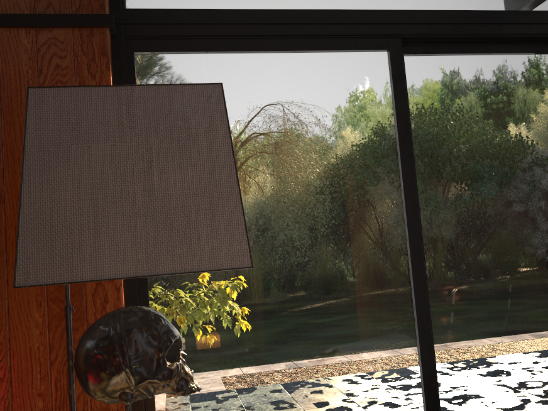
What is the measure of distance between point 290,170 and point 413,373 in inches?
34.9

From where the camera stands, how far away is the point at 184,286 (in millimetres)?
1965

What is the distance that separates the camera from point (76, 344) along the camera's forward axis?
1.80m

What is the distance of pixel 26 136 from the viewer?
0.76 meters

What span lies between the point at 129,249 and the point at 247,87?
141 centimetres

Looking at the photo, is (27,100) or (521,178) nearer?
(27,100)

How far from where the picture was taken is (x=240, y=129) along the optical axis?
81.0 inches

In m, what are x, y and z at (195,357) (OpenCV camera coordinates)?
(-0.28, 0.53, 1.95)

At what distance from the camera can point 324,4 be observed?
2.17m

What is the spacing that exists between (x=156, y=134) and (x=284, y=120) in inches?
52.5

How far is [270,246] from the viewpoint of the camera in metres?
2.04

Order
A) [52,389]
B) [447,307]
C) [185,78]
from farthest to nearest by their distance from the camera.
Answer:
[447,307] > [185,78] > [52,389]

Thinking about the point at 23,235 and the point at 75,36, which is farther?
the point at 75,36

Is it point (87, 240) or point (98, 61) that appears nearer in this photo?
point (87, 240)

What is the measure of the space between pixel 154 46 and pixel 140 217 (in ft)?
4.63

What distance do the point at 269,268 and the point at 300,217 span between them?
220 mm

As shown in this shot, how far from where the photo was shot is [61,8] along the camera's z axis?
1.90m

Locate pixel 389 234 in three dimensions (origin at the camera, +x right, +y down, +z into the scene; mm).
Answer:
(439, 111, 2124)

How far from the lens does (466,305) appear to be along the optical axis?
2203mm

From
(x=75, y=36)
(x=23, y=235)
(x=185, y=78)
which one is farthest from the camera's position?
(x=185, y=78)

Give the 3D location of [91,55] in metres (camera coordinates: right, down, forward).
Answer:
(-0.62, -0.51, 1.90)

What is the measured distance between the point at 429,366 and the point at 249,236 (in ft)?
2.74

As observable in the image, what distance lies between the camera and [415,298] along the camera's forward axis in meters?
2.11
